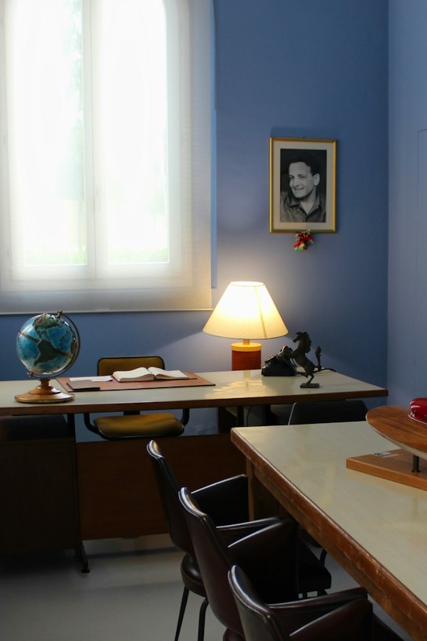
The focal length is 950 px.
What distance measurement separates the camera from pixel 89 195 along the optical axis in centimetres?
568

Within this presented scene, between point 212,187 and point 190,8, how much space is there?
1.03 metres

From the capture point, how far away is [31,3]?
5563mm

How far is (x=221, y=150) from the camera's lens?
5814 millimetres

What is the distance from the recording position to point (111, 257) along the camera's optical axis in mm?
5738

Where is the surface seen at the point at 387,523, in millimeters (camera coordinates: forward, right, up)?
(2090, 391, -456)

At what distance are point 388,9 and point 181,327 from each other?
7.67 ft

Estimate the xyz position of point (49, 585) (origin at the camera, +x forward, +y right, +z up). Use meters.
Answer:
(3.93, -0.69, -1.11)

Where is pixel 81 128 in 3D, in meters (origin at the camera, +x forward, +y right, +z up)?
(5.66, -0.77, 1.11)

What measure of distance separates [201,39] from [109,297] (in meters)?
1.62

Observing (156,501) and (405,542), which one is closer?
(405,542)

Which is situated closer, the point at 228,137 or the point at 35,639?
the point at 35,639

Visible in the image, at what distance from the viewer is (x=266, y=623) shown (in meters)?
1.52

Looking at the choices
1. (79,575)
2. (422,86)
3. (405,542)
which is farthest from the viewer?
(422,86)

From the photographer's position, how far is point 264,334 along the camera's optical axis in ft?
16.3

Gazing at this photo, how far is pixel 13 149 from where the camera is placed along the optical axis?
5.56 m

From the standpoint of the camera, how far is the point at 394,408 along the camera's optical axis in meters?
2.85

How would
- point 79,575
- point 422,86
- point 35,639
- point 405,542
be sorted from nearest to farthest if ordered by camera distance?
point 405,542, point 35,639, point 79,575, point 422,86

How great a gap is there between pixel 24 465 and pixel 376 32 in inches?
141

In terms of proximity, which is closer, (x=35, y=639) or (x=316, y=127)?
(x=35, y=639)

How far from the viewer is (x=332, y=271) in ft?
19.7

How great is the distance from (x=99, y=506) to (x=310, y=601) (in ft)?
7.10

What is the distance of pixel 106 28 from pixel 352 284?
2122 mm
